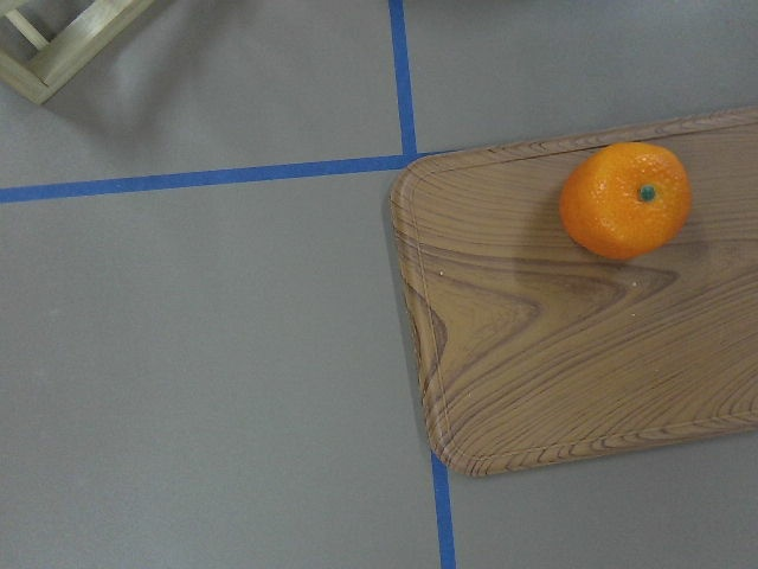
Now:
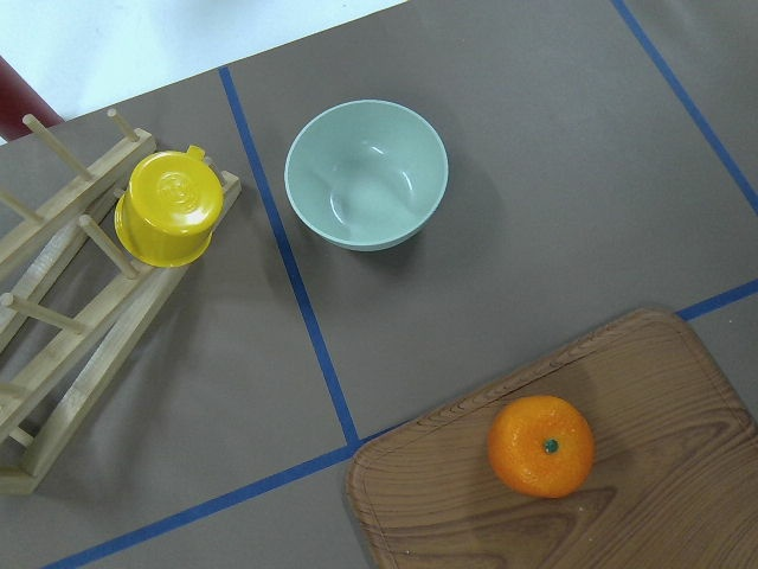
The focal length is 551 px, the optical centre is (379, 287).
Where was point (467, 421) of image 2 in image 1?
[544, 162]
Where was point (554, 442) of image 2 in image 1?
[652, 190]
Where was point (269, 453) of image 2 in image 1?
[315, 137]
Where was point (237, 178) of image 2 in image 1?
out of view
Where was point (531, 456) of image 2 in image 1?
[620, 199]
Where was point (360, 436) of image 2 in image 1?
[419, 150]
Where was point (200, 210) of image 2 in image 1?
out of view
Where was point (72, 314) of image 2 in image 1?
out of view
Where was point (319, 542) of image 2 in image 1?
[348, 242]
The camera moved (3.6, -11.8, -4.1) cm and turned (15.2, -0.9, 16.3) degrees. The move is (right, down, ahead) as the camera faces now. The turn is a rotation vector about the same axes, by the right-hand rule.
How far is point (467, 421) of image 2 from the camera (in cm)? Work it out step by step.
Match in image 1: (544, 162)
Lens distortion: small
Corrected for the turn = (544, 162) rotated by (-15.2, 0.9, -16.3) degrees = (527, 267)
Parallax in y = 267 - 421 = -154 px
Pixels from centre = 267 - 287 = -20 px
Depth = (focal length * move down - pixels from centre * move ahead) / parallax = (551 * (-11.8) - (-20) * (-4.1)) / (-154) = (-6501.8 - 82) / (-154) = -6583.8 / (-154) = 42.8 cm
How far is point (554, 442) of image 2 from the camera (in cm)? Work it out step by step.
Match in image 1: (652, 190)
Lens distortion: small
Corrected for the turn = (652, 190) rotated by (-15.2, 0.9, -16.3) degrees = (638, 263)
Parallax in y = 263 - 442 = -179 px
Pixels from centre = 263 - 287 = -24 px
Depth = (focal length * move down - pixels from centre * move ahead) / parallax = (551 * (-11.8) - (-24) * (-4.1)) / (-179) = (-6501.8 - 98.4) / (-179) = -6600.2 / (-179) = 36.9 cm
